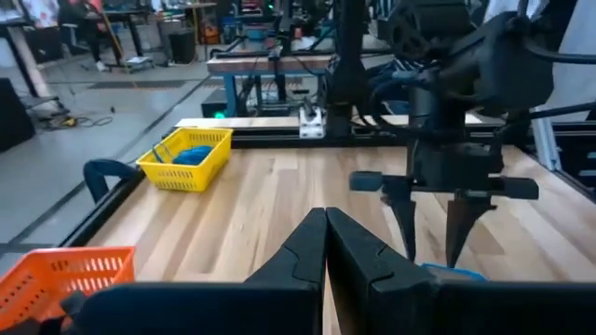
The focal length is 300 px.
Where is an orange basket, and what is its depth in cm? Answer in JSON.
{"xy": [52, 273], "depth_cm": 31.6}
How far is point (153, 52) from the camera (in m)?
5.442
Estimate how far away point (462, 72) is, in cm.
25.2
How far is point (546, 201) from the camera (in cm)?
45.0
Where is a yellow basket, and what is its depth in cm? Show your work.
Pixel: (189, 178)
Opposite edges: (141, 157), (227, 160)
Apparent size = sqrt((227 - 141)**2 + (160 - 157)**2) = 86 px
Actual size ~ 14.6 cm
Distance = focal length * actual size / apparent size = 300 * 14.6 / 86 = 50.9 cm
